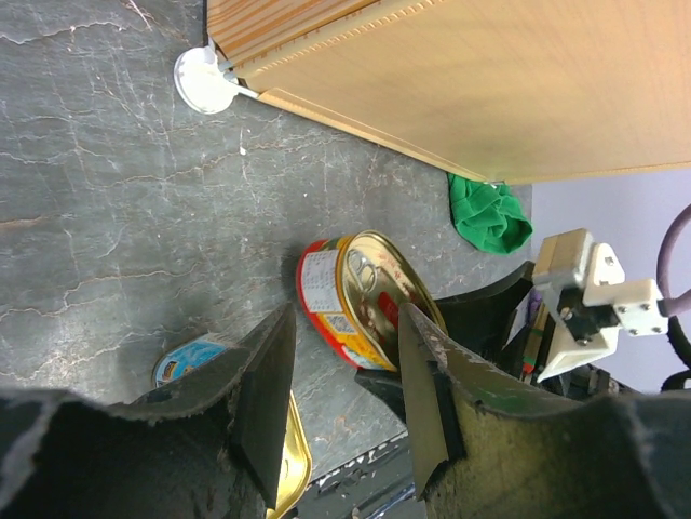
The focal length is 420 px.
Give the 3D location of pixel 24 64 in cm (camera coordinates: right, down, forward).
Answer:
(-14.1, -8.4, 18.0)

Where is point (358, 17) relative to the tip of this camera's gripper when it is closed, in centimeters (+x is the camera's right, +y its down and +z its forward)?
(0.5, -11.9, 2.4)

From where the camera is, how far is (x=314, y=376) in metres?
0.32

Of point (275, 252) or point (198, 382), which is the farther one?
point (275, 252)

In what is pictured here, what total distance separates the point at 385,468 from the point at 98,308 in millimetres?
306

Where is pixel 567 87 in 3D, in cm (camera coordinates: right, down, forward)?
(12.2, -9.7, 23.6)

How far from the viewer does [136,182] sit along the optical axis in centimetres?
21.7

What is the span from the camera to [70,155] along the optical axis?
194 mm

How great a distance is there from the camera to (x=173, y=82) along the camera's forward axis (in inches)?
9.13

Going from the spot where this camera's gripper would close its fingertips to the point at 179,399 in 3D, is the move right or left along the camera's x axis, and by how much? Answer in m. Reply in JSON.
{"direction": "left", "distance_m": 0.027}

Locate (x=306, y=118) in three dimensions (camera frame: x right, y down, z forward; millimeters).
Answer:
(-34, -104, 313)

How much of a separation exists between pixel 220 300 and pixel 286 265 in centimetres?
5.8

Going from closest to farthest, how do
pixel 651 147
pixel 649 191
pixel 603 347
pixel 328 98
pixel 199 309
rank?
1. pixel 603 347
2. pixel 199 309
3. pixel 328 98
4. pixel 651 147
5. pixel 649 191

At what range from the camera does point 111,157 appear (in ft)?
0.68

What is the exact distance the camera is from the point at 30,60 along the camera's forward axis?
181mm

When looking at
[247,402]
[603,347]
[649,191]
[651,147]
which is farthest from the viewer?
[649,191]

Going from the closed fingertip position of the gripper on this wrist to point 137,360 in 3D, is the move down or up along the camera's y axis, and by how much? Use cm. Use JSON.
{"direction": "down", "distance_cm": 3.4}

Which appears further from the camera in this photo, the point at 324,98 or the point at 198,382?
the point at 324,98

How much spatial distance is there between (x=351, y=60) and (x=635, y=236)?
693mm

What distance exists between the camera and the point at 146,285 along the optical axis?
222 mm

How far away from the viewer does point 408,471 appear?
431mm

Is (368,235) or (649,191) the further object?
(649,191)

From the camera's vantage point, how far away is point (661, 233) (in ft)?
2.25

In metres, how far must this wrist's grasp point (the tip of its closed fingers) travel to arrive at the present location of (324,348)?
0.19

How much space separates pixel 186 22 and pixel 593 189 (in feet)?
2.40

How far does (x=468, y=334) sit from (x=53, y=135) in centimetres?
28.1

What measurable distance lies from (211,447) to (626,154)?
431mm
